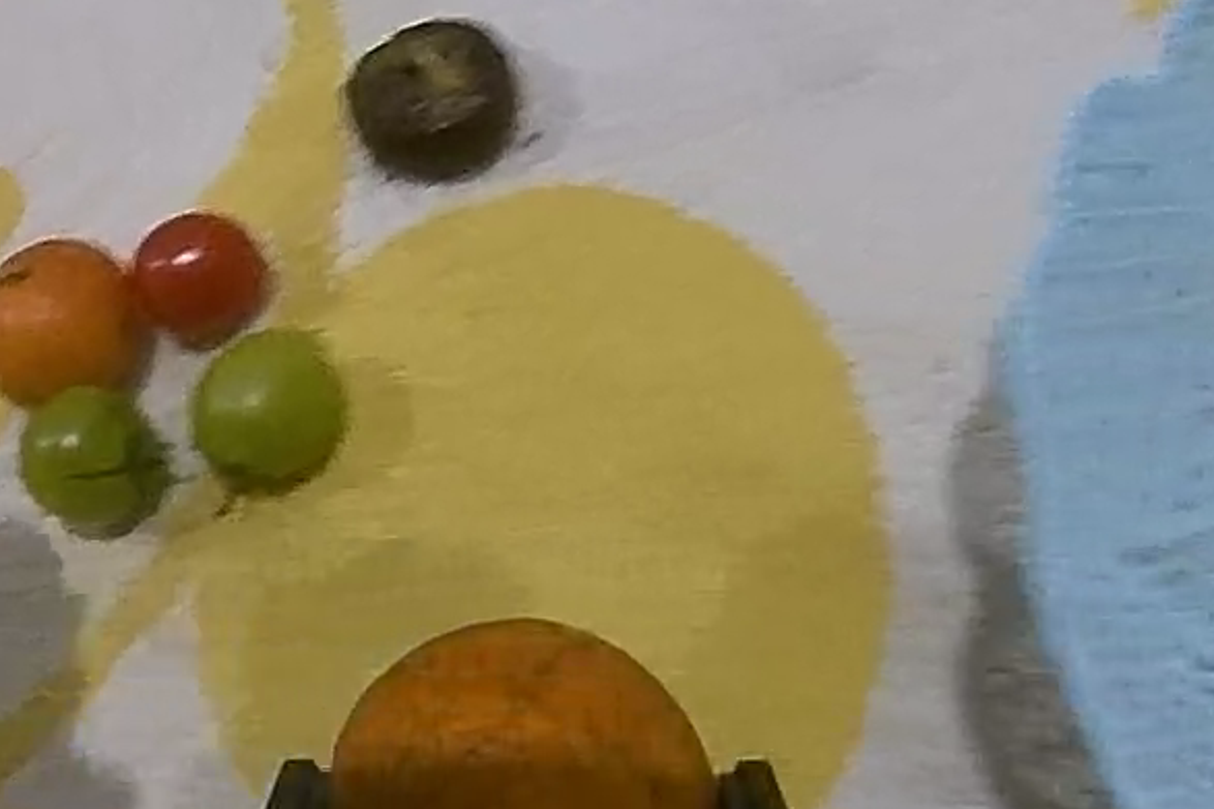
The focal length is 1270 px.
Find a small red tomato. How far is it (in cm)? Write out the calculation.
Position in the image: (201, 270)
Edges: (154, 321), (244, 231)
Size in pixels = sqrt((244 - 154)^2 + (321 - 231)^2) = 127 px
Actual size ≈ 2.7 cm
Distance = focal length * actual size / size in pixels = 1270 * 2.7 / 127 = 27.0 cm
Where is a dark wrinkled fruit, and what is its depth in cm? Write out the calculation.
Position in the image: (431, 102)
Edges: (361, 140), (509, 66)
Size in pixels = sqrt((509 - 361)^2 + (140 - 66)^2) = 165 px
Actual size ≈ 3.6 cm
Distance = focal length * actual size / size in pixels = 1270 * 3.6 / 165 = 27.7 cm
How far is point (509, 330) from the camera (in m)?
0.25
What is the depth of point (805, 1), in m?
0.27
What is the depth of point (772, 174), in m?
0.25
